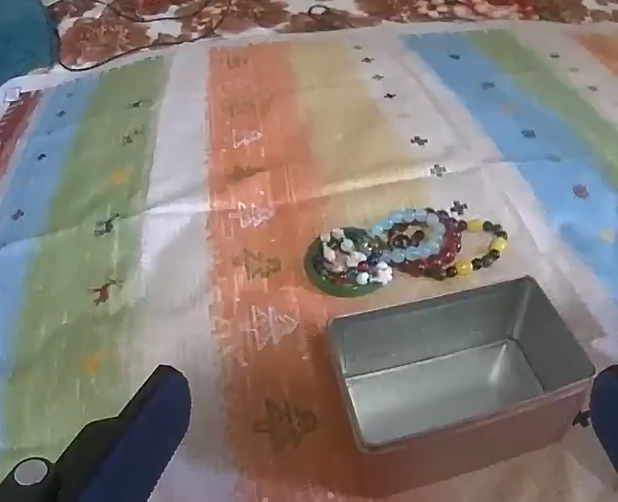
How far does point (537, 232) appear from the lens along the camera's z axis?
0.420 m

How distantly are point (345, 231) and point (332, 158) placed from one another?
0.380ft

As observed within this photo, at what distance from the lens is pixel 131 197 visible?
49.0 centimetres

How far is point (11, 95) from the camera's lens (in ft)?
2.337

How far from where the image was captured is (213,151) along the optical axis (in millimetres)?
540

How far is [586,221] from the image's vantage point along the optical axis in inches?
16.78

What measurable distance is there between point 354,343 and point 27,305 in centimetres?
30.1

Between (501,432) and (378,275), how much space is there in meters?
0.176

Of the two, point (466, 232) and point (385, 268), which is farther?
point (466, 232)

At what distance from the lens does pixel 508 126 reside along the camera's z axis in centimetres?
54.9

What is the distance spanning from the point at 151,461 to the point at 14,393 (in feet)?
1.040

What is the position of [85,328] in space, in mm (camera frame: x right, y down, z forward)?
(-185, 63, 375)

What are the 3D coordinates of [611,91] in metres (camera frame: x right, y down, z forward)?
(0.455, -0.246, 0.623)

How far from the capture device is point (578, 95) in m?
0.614

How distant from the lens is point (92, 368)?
1.134 ft

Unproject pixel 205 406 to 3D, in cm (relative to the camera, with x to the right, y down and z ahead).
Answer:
(-7.2, 10.4, 31.9)

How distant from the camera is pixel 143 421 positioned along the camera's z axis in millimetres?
96

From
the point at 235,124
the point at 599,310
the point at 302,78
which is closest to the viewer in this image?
the point at 599,310

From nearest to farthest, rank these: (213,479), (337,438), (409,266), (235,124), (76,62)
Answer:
(213,479) < (337,438) < (409,266) < (235,124) < (76,62)

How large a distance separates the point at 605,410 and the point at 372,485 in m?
0.195

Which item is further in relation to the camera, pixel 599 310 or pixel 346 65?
pixel 346 65

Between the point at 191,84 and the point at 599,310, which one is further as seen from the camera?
the point at 191,84

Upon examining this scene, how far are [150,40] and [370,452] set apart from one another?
2.668ft
